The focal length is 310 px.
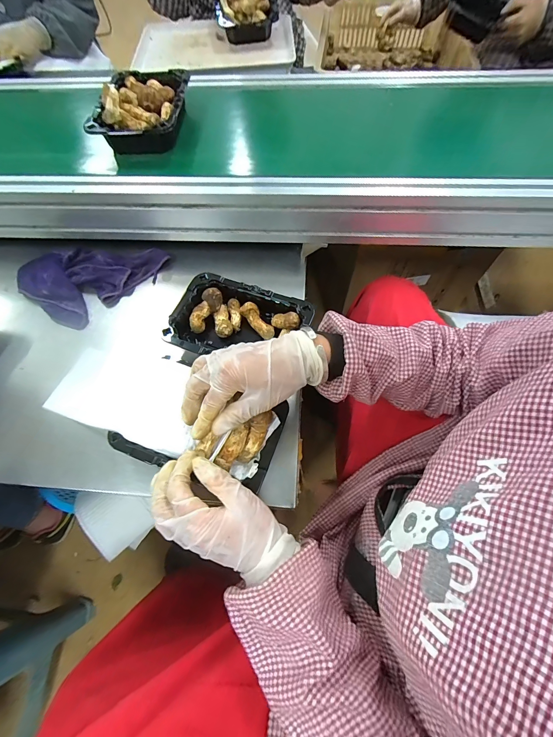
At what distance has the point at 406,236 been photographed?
453 mm

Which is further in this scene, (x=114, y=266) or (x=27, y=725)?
(x=27, y=725)

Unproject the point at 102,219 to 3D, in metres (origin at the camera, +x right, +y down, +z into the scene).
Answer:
(-0.260, -0.223, 0.456)

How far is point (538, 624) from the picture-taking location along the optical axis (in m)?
0.163

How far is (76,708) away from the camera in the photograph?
28.5 centimetres

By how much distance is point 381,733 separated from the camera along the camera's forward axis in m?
0.218

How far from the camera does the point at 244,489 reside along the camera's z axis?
28.9cm

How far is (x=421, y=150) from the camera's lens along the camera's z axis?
2.093 ft

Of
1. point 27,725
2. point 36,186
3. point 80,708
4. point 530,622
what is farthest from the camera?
point 27,725

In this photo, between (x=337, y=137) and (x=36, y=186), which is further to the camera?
(x=337, y=137)

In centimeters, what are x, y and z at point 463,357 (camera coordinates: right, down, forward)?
(19.8, -1.2, 32.4)

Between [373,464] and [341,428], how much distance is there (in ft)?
0.656

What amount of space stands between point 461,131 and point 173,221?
1.895 ft

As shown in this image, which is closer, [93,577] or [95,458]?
[95,458]

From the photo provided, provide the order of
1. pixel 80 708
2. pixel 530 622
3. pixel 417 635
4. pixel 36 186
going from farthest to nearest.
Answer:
pixel 36 186 → pixel 80 708 → pixel 417 635 → pixel 530 622

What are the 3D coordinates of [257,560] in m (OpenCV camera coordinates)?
(-0.016, 0.168, 0.268)

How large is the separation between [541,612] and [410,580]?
0.255 feet

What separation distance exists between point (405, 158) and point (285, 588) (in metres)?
0.806

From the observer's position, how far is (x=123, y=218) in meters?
0.452

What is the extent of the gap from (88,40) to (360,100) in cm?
90.6

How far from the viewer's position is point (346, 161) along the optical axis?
68.5 cm

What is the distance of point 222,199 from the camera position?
0.418 metres

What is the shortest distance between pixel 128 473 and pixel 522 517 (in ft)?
1.238
